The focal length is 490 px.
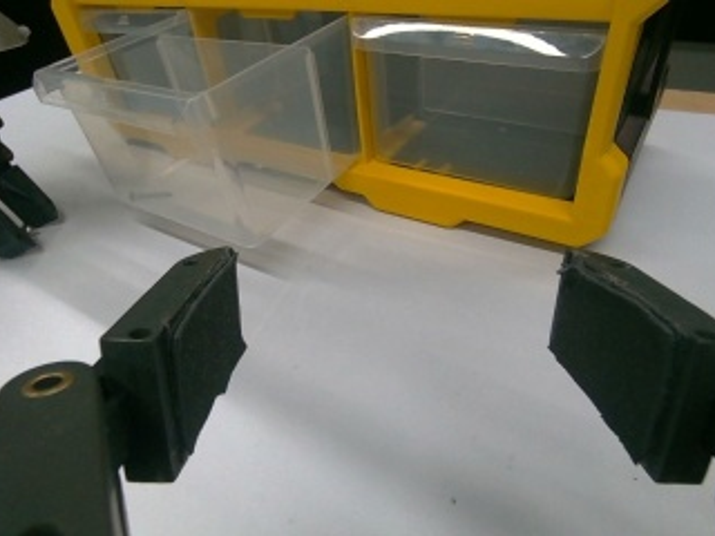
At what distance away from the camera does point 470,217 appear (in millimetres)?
257

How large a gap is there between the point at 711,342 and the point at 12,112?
2.033ft

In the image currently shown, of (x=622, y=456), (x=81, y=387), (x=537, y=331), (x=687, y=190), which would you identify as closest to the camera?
(x=81, y=387)

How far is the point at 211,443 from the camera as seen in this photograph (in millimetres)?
183

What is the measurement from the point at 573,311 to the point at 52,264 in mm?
292

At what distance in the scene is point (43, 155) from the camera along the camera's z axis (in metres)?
0.41

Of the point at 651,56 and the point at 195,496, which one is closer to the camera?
the point at 195,496

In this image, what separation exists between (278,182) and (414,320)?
9.4 cm

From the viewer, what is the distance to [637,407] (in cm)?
8.1

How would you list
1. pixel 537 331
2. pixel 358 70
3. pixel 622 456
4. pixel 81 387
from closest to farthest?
1. pixel 81 387
2. pixel 622 456
3. pixel 537 331
4. pixel 358 70

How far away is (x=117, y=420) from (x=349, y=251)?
203mm

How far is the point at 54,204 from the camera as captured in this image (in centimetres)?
31.7

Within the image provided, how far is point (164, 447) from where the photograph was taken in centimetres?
7.1

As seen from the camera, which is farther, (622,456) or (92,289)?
(92,289)

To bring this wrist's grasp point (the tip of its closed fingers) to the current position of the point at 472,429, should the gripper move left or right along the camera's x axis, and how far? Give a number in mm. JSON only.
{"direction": "right", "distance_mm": 33}

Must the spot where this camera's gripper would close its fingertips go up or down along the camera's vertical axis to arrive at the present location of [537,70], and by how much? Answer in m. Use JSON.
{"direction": "up", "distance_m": 0.091}

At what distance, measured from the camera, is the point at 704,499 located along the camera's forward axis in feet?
0.49

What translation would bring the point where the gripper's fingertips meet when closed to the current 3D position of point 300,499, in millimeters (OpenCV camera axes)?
(-28, 72, 51)

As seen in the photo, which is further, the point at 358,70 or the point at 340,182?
the point at 340,182

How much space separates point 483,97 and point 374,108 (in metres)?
0.06

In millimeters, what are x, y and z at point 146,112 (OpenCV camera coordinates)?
(-89, -66, 204)

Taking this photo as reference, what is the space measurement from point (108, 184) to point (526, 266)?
300 mm

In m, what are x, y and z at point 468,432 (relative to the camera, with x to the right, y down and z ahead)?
(0.040, 0.060, 0.176)

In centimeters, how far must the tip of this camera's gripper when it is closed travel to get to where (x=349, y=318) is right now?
11.7

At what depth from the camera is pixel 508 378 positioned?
19.3cm

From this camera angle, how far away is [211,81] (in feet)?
0.93

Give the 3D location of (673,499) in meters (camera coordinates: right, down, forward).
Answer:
(0.100, 0.073, 0.152)
